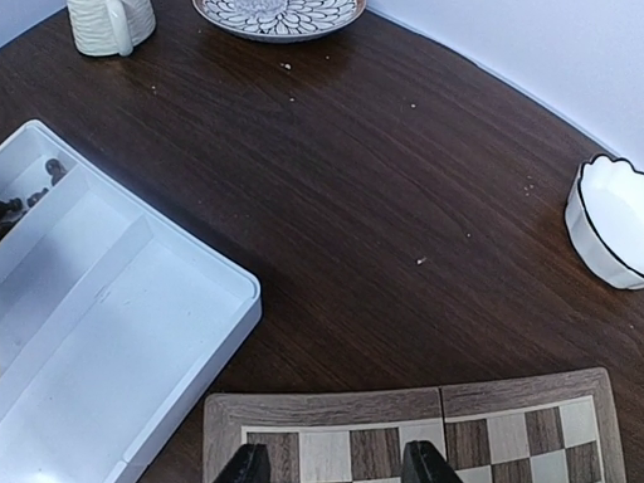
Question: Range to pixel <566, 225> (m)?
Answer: Depth: 0.359 metres.

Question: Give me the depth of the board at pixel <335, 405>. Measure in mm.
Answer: 239 millimetres or so.

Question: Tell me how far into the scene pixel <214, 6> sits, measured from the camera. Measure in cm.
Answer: Close to 45.2 centimetres.

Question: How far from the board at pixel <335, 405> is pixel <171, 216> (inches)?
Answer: ~7.4 inches

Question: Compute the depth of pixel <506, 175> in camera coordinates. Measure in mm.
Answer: 381 millimetres, roughly.

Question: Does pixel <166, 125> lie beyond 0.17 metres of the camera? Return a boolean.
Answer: True

